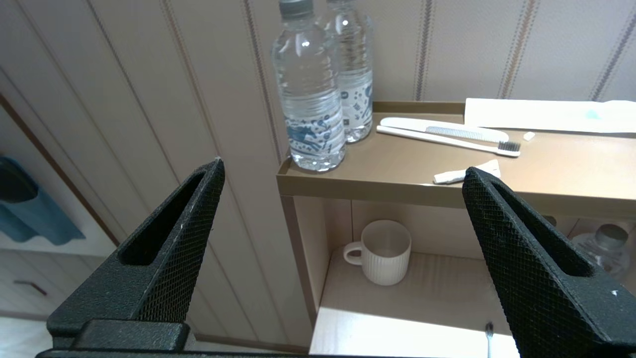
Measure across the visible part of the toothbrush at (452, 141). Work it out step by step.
Actual size: about 17.0 cm
Edges: (381, 133), (519, 150)
Size in the image = sqrt((519 - 381)^2 + (150 - 133)^2) = 139 px
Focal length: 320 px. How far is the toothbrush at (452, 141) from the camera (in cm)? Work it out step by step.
Distance = focal length * actual size / size in the image = 320 * 17.0 / 139 = 39.1 cm
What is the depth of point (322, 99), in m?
0.346
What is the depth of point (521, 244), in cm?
8.8
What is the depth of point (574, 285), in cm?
7.4
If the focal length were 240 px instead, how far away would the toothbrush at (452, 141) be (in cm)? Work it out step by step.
Distance = focal length * actual size / size in the image = 240 * 17.0 / 139 = 29.4 cm
